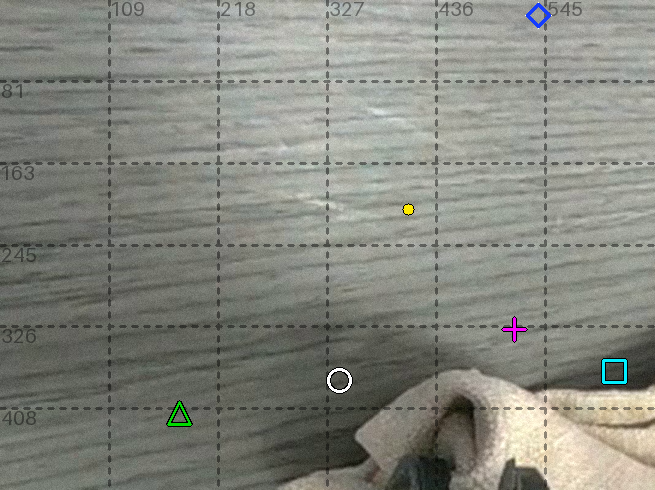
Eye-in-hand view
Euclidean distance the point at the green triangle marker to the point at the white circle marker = 0.025 m
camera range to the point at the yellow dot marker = 0.147 m
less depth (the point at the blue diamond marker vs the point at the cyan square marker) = The point at the blue diamond marker
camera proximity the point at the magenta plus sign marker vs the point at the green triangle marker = The point at the green triangle marker
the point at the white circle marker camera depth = 0.151 m
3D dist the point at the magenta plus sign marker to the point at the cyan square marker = 0.028 m
